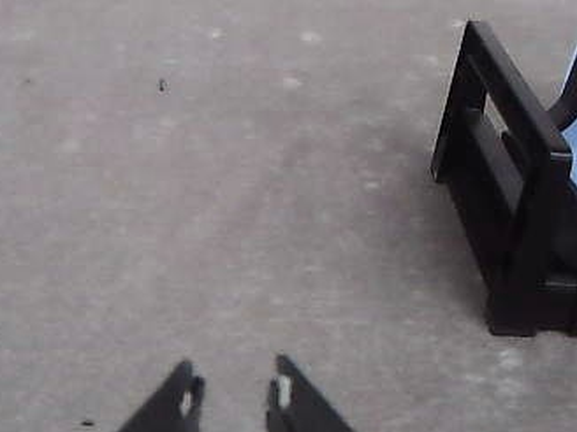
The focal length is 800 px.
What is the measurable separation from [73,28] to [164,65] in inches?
3.22

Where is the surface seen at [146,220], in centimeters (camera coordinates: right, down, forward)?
(-6.3, 0.2, 34.9)

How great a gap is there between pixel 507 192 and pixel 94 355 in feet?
0.553

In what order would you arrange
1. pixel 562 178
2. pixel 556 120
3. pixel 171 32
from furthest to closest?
pixel 171 32
pixel 556 120
pixel 562 178

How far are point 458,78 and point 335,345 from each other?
15.3 centimetres

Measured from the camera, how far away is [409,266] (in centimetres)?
34.1

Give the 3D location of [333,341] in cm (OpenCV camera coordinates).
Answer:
(1.6, 4.6, 29.8)

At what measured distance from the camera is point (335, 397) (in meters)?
0.275

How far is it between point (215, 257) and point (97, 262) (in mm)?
48

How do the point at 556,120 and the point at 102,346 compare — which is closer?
the point at 102,346

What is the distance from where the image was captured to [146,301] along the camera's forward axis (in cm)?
30.6

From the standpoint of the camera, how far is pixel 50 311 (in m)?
0.295

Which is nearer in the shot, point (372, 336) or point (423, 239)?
point (372, 336)

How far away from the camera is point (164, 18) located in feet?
1.792

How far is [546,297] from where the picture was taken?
0.309 meters

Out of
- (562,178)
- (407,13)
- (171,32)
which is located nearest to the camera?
(562,178)

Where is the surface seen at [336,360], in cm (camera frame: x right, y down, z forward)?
(1.7, 5.2, 29.0)

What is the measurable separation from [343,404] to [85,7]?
0.383 meters

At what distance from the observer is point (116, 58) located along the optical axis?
486 millimetres

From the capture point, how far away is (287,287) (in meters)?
0.322

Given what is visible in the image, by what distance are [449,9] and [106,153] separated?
0.326 meters

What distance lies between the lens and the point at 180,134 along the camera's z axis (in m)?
0.415

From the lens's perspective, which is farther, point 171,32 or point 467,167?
point 171,32
